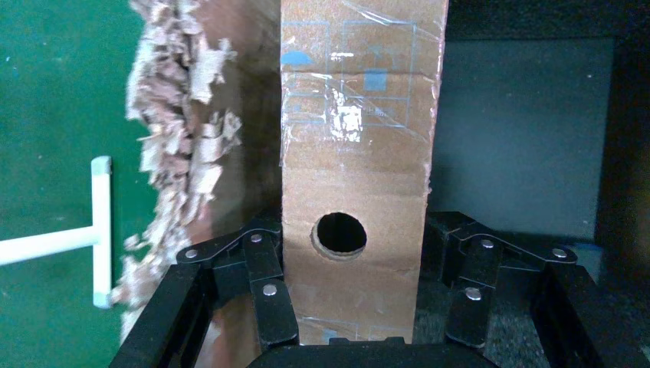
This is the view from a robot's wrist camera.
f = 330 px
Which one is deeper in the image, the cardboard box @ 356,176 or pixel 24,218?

Pixel 24,218.

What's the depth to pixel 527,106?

Around 25.4 centimeters.

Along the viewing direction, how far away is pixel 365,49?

Around 11.3 centimeters.

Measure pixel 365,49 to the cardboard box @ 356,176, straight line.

Around 4.4 centimeters.

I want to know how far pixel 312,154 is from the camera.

Around 12.3 centimeters.

